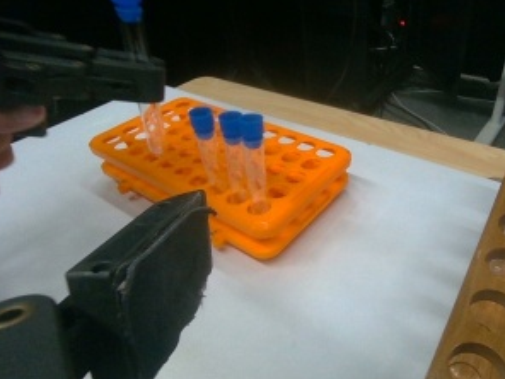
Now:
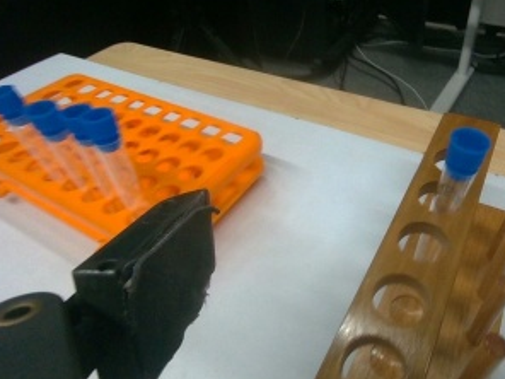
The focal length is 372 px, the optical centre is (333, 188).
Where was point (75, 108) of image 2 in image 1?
[231, 112]
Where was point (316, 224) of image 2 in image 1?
[396, 230]
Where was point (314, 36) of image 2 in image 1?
[355, 82]
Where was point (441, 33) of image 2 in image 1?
[473, 84]
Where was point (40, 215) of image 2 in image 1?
hidden
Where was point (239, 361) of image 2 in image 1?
[341, 335]
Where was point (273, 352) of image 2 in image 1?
[370, 330]
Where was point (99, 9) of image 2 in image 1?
[167, 51]
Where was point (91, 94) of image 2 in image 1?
hidden
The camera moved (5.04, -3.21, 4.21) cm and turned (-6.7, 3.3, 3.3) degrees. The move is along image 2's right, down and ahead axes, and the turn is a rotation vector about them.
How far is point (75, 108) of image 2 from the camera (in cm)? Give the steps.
In image 1: (231, 112)
Lens distortion: small
Corrected for the turn = (231, 112) rotated by (6.7, -3.3, -3.3) degrees = (198, 71)
Shift in x = 198 - 75 = 123 px
Pixels from centre = 198 - 333 = -135 px
Depth = (focal length · move right - pixels from centre · move ahead) / shift = (372 · 5.04 - (-135) · 4.21) / 123 = (1874.88 - (-568.35)) / 123 = 2443.23 / 123 = 19.9 cm
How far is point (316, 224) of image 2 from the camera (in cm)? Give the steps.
In image 1: (396, 230)
Lens distortion: small
Corrected for the turn = (396, 230) rotated by (6.7, -3.3, -3.3) degrees = (375, 183)
Shift in x = 375 - 316 = 59 px
Pixels from centre = 375 - 333 = 42 px
Depth = (focal length · move right - pixels from centre · move ahead) / shift = (372 · 5.04 - 42 · 4.21) / 59 = (1874.88 - 176.82) / 59 = 1698.06 / 59 = 28.8 cm
